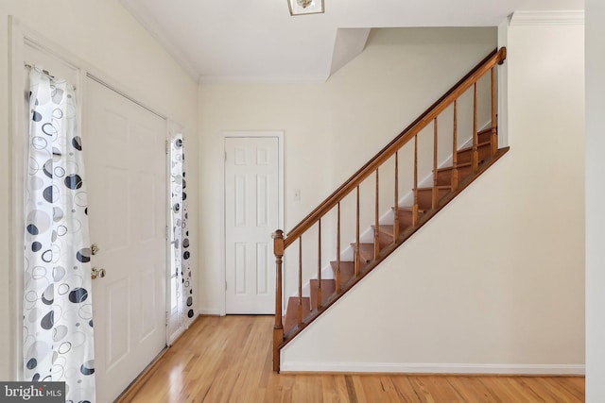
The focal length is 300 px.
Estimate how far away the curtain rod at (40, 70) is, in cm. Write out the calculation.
Edges: (26, 71), (54, 75)
Real size: about 12.4 cm
Size in pixels = sqrt((54 - 26)^2 + (75 - 71)^2) = 28 px
Depth = focal length * real size / size in pixels = 300 * 12.4 / 28 = 132.9 cm
